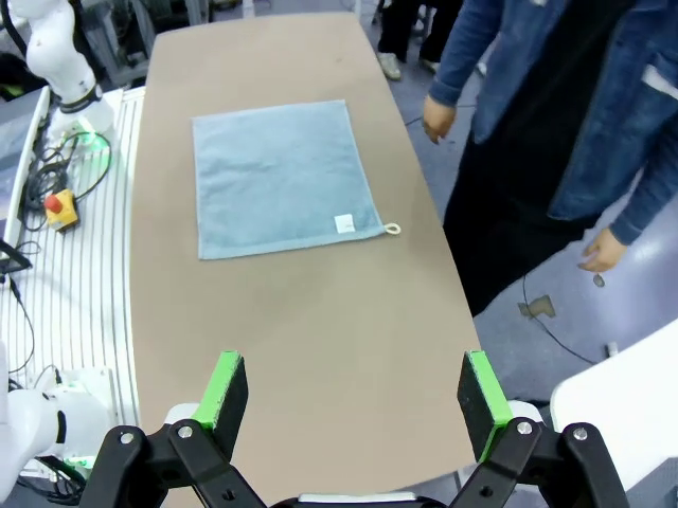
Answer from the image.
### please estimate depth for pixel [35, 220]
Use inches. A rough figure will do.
31

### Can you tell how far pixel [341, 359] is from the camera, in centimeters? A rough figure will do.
62

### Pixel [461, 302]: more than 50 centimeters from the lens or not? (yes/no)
yes

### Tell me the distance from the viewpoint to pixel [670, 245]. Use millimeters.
1915

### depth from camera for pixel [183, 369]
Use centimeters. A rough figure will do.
58

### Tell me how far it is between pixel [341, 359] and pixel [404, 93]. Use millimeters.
1917

